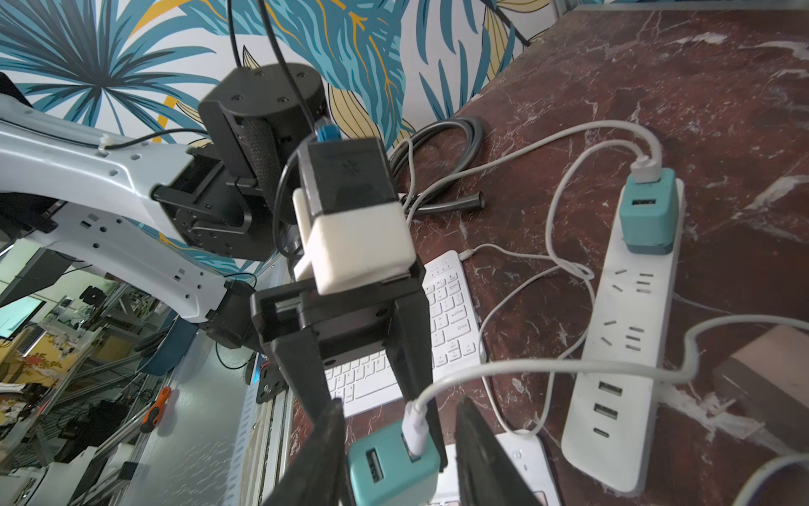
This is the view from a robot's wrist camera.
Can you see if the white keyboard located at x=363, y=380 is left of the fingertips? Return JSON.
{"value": true}
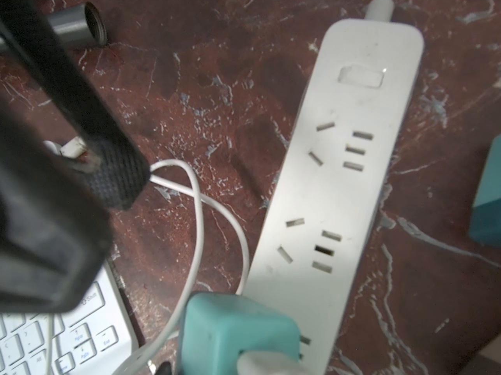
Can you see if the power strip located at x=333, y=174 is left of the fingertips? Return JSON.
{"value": false}
